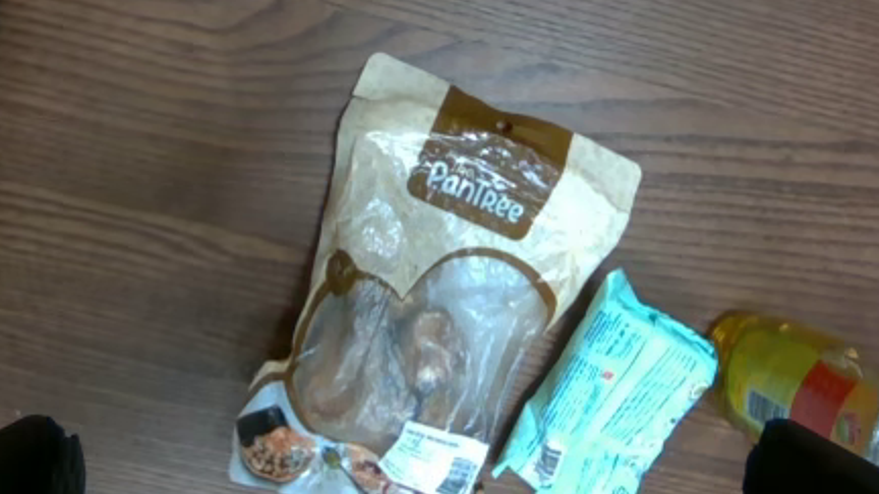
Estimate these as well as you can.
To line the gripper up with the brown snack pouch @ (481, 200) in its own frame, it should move 46 mm to the right and 65 mm down.
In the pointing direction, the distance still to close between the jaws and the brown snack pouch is 236 mm.
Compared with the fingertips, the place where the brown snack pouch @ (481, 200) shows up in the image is higher.
